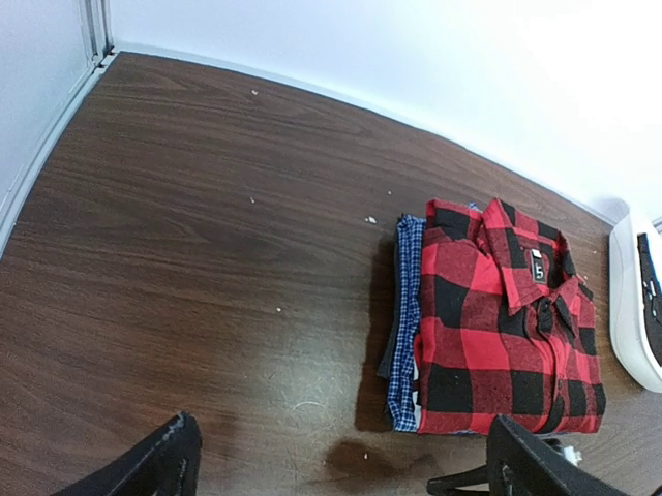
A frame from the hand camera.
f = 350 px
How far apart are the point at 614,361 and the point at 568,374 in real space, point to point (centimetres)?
30.7 cm
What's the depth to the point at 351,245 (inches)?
13.8 in
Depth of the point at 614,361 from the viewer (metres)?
0.449 m
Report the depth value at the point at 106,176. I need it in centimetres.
28.4 cm
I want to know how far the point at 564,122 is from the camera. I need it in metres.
0.443 m
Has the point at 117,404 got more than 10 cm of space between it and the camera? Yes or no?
yes
